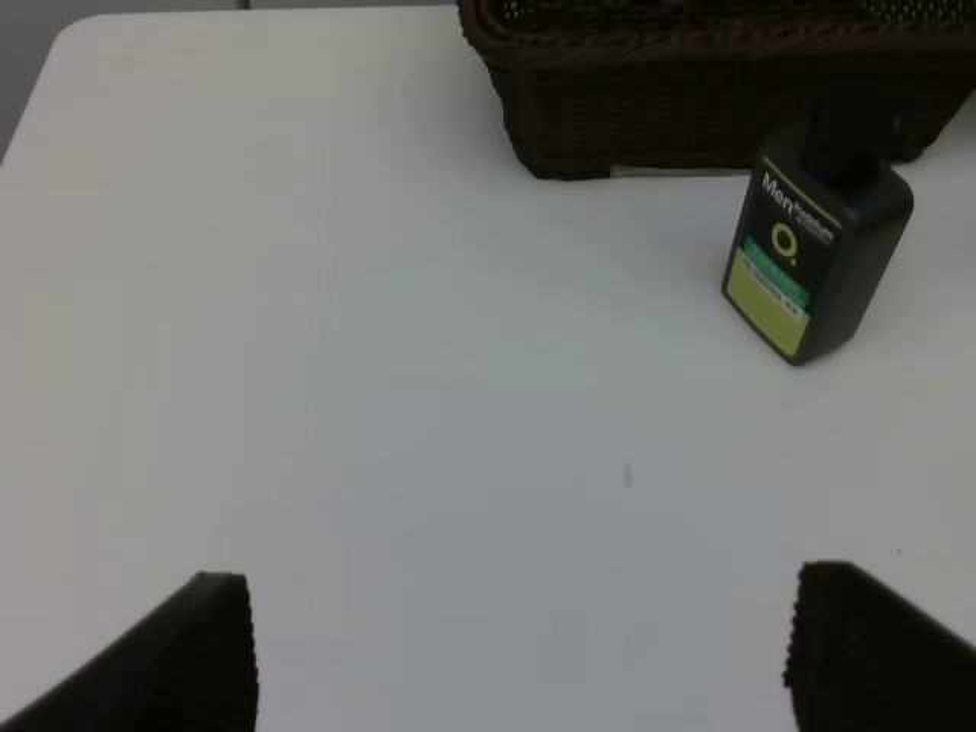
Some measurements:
Horizontal centring requires the dark green bottle to move toward the left.
Going from the dark basket located at (717, 92) to the dark green bottle located at (816, 246) in camera left/right, up/down and forward/back terms: 2.0 centimetres right, 8.8 centimetres down and 8.6 centimetres back.
